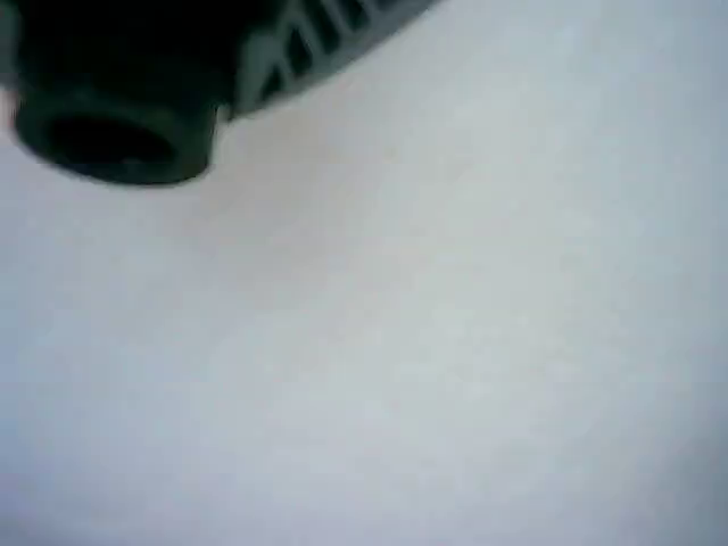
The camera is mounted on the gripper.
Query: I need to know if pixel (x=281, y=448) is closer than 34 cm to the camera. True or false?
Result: True.
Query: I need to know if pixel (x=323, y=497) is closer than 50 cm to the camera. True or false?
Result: True.
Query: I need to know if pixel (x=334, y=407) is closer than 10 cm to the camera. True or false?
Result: False.
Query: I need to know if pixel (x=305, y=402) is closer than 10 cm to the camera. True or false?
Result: False.
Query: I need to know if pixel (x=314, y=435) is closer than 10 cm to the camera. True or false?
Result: False.
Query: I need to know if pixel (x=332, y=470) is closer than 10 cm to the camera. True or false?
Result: False.
